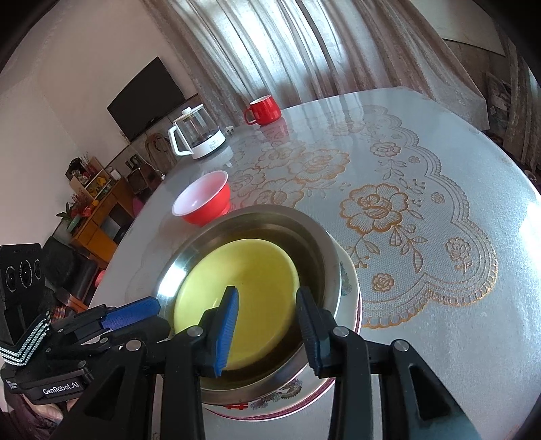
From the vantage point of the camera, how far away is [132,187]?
236.9 cm

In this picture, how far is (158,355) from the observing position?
65mm

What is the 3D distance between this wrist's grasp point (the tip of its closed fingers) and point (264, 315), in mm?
47

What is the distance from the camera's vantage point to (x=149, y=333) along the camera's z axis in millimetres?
113

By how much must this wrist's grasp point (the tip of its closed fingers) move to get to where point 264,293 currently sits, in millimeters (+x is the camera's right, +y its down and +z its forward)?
(-3, 14, 48)

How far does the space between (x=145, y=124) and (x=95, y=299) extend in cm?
215.8

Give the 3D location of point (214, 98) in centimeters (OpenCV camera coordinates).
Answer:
(-45.9, -121.9, 151.8)

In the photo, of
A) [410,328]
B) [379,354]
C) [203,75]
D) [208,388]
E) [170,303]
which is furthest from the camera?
[203,75]

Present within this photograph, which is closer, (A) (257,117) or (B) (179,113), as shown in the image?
(A) (257,117)

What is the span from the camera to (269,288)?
175 mm

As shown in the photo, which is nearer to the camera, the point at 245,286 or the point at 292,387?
the point at 292,387

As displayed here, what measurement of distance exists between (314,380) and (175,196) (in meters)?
0.524

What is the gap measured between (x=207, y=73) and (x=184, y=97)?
1.171 feet

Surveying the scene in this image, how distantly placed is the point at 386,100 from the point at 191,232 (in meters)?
0.614

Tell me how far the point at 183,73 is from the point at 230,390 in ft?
7.035

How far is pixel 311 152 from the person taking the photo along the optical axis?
1.212 feet

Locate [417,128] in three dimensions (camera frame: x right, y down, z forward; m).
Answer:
(0.302, -0.215, 0.291)

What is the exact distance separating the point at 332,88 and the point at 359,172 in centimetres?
156.2

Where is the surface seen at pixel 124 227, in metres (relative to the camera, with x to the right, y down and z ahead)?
(-2.100, -0.121, 2.570)

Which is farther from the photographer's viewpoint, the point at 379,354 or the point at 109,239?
the point at 109,239

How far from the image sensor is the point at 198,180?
1.209 feet

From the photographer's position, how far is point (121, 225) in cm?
258.5

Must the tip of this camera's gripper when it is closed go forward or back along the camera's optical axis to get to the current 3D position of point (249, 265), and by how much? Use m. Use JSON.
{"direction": "forward", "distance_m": 0.059}

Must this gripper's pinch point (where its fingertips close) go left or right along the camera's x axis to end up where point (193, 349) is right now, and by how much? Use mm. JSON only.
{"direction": "left", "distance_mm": 29}

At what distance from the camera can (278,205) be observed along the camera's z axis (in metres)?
0.184

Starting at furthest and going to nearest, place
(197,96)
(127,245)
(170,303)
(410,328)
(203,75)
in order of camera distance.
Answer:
(197,96)
(203,75)
(127,245)
(170,303)
(410,328)

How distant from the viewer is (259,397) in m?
0.086
